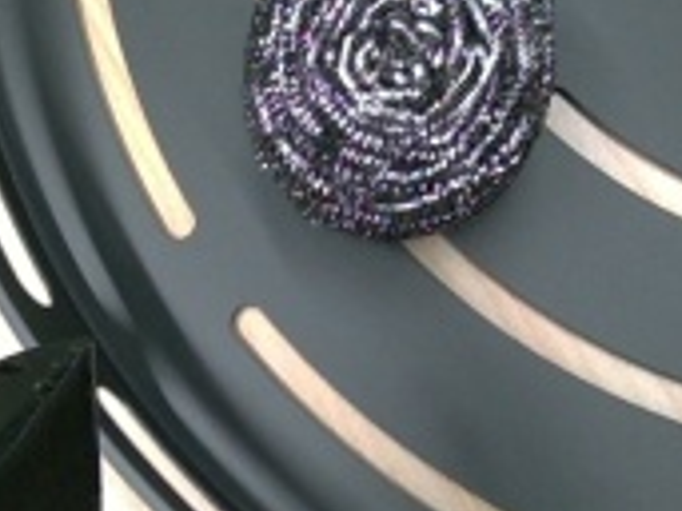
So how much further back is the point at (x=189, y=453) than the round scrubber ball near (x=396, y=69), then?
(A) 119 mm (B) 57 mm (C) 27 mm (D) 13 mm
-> C
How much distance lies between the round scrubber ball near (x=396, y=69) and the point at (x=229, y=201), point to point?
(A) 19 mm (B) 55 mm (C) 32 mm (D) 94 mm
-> B
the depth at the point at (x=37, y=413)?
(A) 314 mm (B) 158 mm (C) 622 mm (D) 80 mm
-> D
